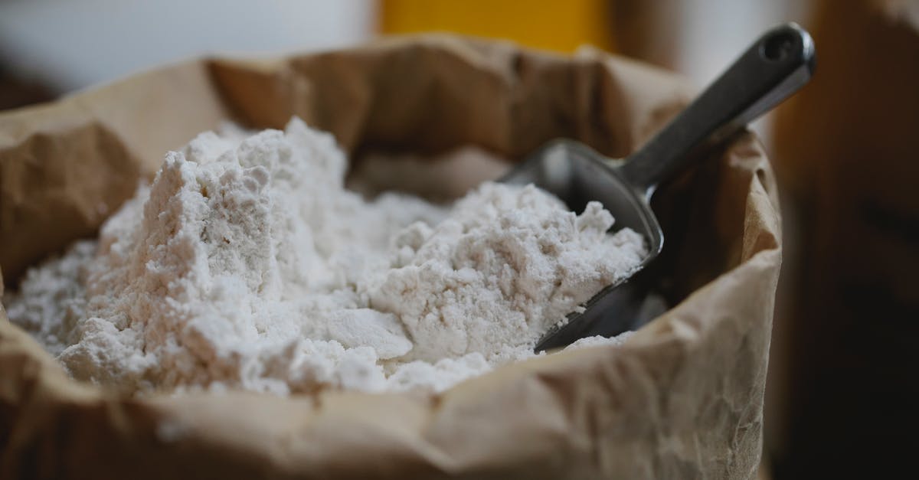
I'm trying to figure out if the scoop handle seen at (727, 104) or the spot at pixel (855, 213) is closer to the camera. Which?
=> the scoop handle seen at (727, 104)
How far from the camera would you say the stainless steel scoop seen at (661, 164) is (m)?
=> 0.487 m
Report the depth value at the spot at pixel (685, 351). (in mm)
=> 368 mm
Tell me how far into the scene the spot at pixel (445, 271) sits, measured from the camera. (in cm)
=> 43.3 cm
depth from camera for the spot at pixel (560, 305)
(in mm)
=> 433 mm
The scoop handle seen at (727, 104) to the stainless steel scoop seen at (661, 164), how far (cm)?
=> 3.7 cm
